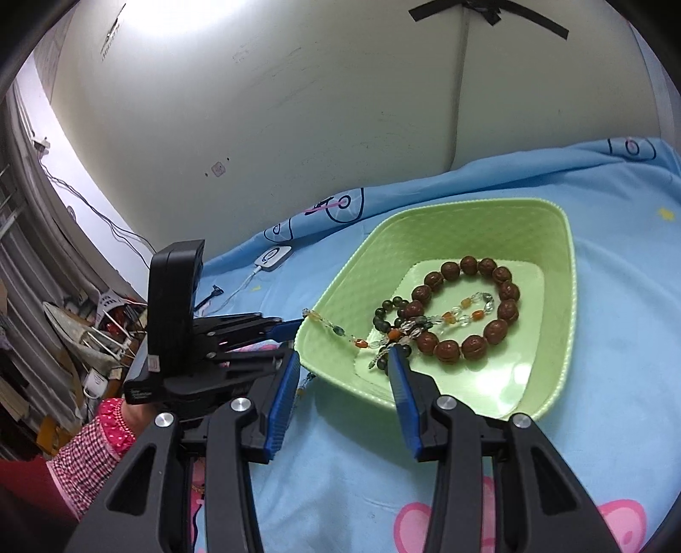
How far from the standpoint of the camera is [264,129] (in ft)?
1.104

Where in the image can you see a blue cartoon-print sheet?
(617, 323)

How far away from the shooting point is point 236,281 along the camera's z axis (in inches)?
20.44

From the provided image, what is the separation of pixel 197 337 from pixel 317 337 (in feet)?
0.311

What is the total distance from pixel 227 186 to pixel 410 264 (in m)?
0.393

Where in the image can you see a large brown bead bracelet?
(468, 345)

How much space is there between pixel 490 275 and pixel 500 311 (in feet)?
0.138

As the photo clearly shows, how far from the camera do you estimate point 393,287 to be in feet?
0.793

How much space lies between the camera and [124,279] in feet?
2.179

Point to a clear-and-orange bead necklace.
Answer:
(462, 309)

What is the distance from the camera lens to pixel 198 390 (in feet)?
0.413

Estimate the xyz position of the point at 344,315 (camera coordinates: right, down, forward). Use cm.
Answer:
(0.1, 2.0, 21.2)

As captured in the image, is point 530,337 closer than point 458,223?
Yes

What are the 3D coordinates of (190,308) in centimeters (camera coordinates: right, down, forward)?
(-9.0, 1.1, 13.5)

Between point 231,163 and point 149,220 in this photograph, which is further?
point 149,220

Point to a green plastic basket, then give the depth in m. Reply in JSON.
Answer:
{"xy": [549, 230], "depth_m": 0.141}

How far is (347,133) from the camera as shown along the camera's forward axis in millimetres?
313

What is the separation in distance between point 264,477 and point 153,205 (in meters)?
0.713

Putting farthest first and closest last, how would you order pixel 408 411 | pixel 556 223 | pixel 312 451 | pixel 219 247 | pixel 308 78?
pixel 219 247, pixel 308 78, pixel 312 451, pixel 556 223, pixel 408 411

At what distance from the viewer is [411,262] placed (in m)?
0.252

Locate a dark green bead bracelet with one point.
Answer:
(381, 321)

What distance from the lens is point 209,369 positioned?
14.6 centimetres
